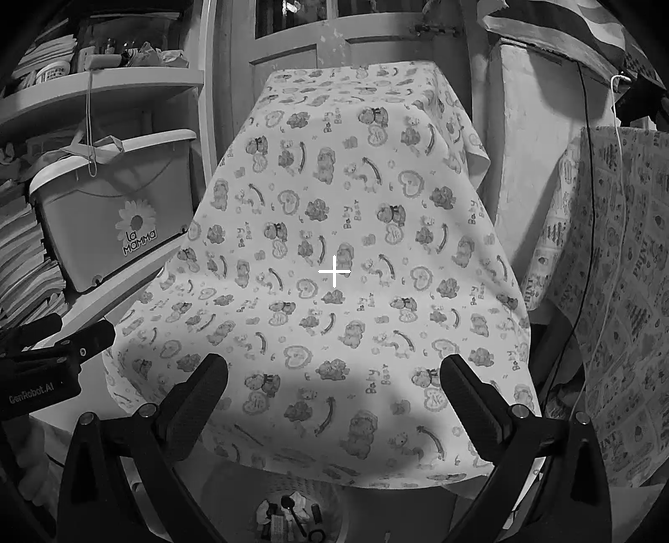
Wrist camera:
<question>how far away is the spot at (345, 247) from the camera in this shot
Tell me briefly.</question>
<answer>Seen from the camera, the spot at (345, 247) lies at a depth of 353mm.</answer>
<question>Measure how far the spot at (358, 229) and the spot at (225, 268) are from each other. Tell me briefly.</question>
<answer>Between the spot at (358, 229) and the spot at (225, 268), the distance is 224mm.</answer>
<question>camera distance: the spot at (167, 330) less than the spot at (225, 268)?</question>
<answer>Yes.</answer>
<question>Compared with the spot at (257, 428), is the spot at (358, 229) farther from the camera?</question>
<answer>Yes.</answer>
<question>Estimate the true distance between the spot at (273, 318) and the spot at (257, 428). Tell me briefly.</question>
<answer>The distance of the spot at (273, 318) from the spot at (257, 428) is about 159mm.</answer>
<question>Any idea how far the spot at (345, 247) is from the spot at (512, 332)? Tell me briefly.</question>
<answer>The spot at (512, 332) lies at a distance from the spot at (345, 247) of about 258mm.</answer>
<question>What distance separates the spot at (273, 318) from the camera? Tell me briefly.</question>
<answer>The distance between the lens and the spot at (273, 318) is 331mm.</answer>
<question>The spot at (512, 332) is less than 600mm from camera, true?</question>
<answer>Yes.</answer>
